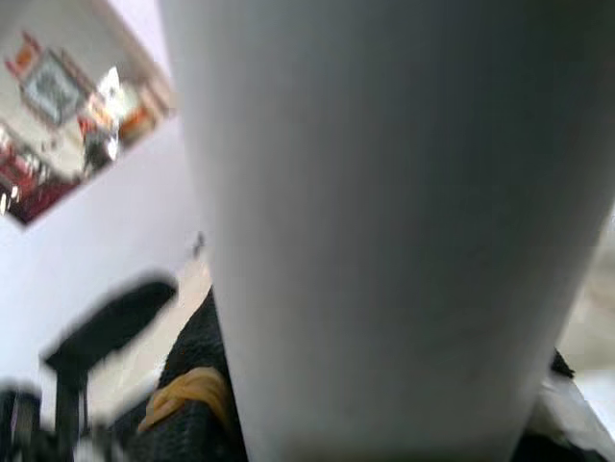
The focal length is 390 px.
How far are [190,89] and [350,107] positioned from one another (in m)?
0.022

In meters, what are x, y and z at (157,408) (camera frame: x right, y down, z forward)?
(-0.024, 0.028, 0.060)

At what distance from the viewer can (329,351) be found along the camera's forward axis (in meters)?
0.055

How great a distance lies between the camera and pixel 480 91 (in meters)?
0.039

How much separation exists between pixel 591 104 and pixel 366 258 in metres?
0.029

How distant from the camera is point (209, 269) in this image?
0.216 ft

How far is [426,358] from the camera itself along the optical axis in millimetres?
54

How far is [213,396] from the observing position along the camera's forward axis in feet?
0.203

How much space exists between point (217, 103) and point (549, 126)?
3.7 cm

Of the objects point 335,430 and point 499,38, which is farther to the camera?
point 335,430

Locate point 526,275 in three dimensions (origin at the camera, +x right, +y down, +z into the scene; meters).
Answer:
(0.028, 0.006, 0.050)

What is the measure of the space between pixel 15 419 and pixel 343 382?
0.177 m

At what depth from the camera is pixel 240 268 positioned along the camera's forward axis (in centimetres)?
5.7

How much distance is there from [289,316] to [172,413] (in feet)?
0.081

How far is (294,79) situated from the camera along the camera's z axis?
0.041 m

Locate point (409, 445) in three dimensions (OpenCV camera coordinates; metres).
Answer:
(0.016, 0.035, 0.063)

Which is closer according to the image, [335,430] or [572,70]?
[572,70]

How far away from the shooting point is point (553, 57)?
3.8cm

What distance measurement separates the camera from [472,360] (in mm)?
56

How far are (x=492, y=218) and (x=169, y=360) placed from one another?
54 mm
